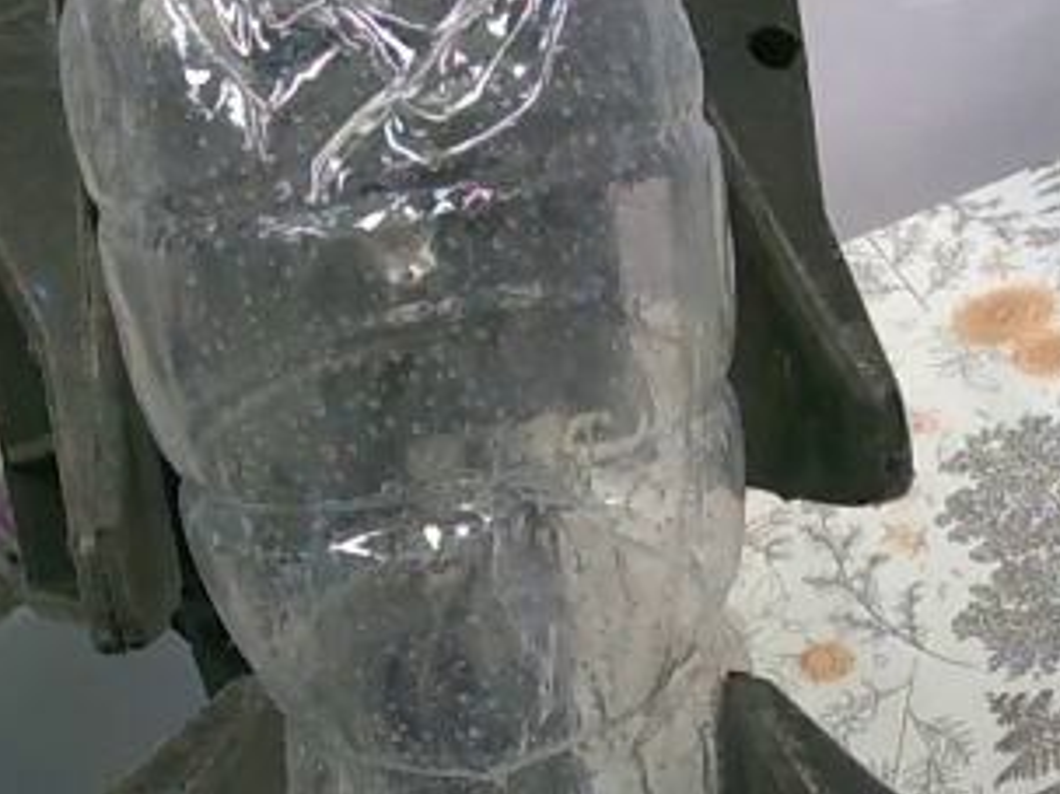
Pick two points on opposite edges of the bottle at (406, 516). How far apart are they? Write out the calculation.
Physical span ≈ 5.2 cm
Opposite edges: (200, 565), (735, 439)
Span in the image = sqrt((735 - 200)^2 + (565 - 439)^2) = 550 px
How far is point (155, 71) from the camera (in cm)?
10.7
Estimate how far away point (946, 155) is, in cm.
76.0
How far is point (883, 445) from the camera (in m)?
0.15
